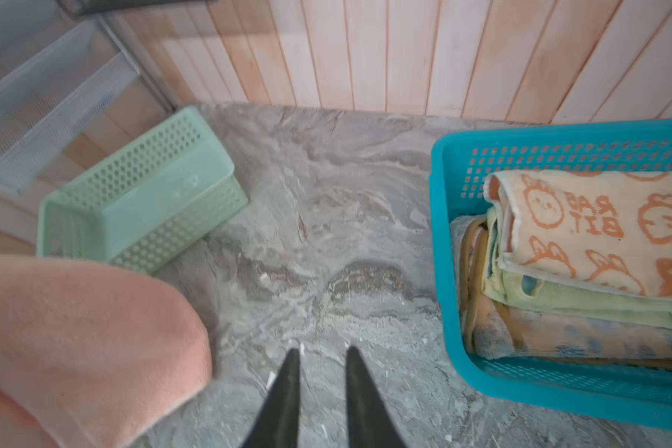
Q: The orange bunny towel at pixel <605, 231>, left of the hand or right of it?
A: Right
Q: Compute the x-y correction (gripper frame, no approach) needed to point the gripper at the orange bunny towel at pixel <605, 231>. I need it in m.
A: 0.303m to the right, then 0.047m down
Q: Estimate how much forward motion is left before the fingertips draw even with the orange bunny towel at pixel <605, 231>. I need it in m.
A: 0.169m
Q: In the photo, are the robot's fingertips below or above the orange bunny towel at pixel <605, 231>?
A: Below
